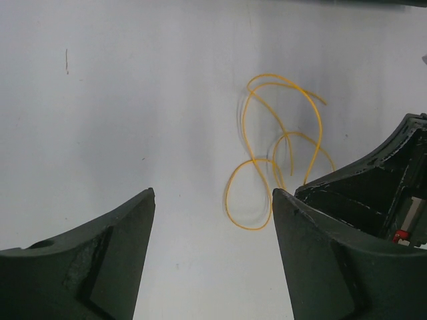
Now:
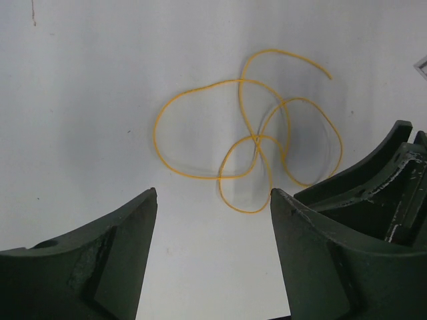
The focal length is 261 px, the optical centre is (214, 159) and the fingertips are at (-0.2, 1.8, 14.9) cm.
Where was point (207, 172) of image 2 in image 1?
[214, 192]
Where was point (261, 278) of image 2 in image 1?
[267, 292]
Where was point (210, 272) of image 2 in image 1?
[218, 286]
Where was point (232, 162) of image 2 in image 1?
[236, 183]
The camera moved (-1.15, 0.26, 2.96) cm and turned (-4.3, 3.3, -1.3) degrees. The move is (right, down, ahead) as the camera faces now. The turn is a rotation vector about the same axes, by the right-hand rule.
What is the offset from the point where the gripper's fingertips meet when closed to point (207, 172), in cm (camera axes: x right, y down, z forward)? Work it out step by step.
Same point in image 1: (214, 192)
Lens distortion: small
Without the rotation = (214, 192) rotated by (4.3, -3.3, 1.3) degrees = (198, 172)
Disparity in x = 198 − 207 = -9 px, too small to triangulate
Depth ≈ 27.0 cm
Right of the camera = (x − centre x) × depth / focal length = (207 − 214) × 27.0 / 261 = -0.7 cm
Down from the camera = (y − centre y) × depth / focal length = (172 − 159) × 27.0 / 261 = 1.3 cm
From the fingertips = (right, down, depth) − fingertips = (-0.7, 1.3, 27.0) − (-0.2, 1.8, 14.9) = (-0.5, -0.5, 12.1) cm
Between the fingers? no
